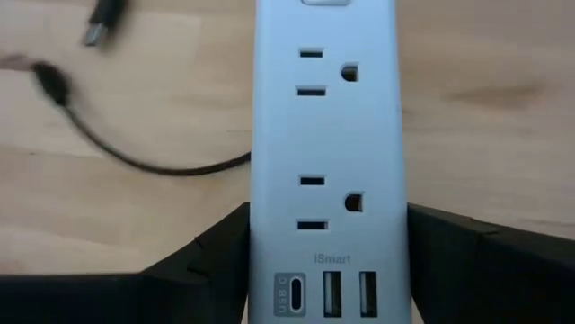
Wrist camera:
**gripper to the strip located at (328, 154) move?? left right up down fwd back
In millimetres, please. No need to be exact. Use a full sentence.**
Relative to the gripper's fingertips, the strip located at (328, 154) is positioned 1 mm right, 29 mm up and 16 mm back.

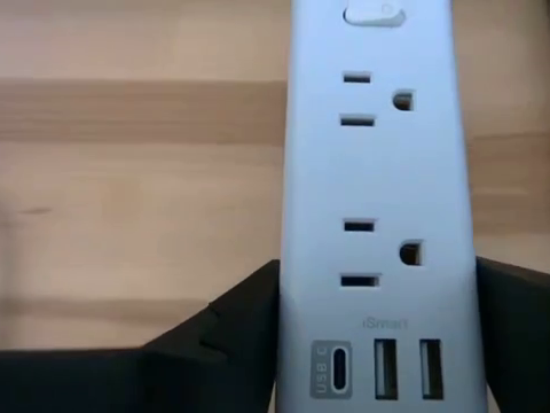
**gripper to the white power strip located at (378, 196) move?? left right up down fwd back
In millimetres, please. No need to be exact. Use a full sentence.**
Relative to the gripper's fingertips, the white power strip located at (378, 196) is positioned 1 mm right, 28 mm up and 13 mm back.

